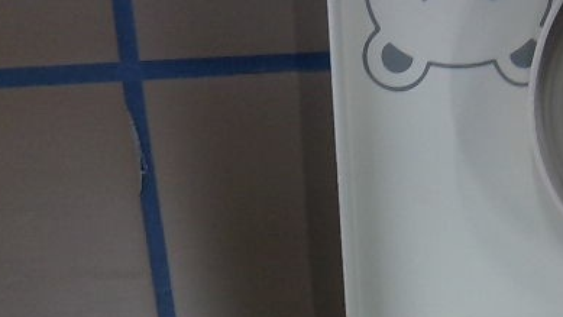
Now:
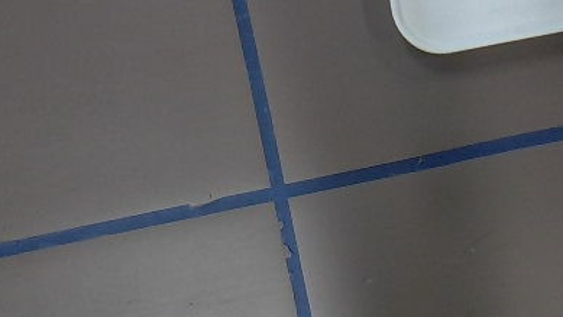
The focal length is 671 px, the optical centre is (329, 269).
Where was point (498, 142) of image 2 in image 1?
out of view
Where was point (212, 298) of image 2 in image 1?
out of view
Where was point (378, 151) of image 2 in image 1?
out of view
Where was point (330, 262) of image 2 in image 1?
out of view
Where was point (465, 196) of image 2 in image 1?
out of view
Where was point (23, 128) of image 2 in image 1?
out of view
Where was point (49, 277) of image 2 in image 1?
out of view
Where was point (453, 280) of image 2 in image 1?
out of view
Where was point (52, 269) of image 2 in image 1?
out of view
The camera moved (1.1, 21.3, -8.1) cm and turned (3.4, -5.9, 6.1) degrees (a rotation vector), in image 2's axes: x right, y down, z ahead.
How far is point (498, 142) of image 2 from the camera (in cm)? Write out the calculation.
Same point in image 1: out of view, so can't triangulate
Depth ≈ 46.5 cm
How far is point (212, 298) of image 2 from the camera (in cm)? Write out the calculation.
Same point in image 1: out of view, so can't triangulate
Depth ≈ 48.2 cm
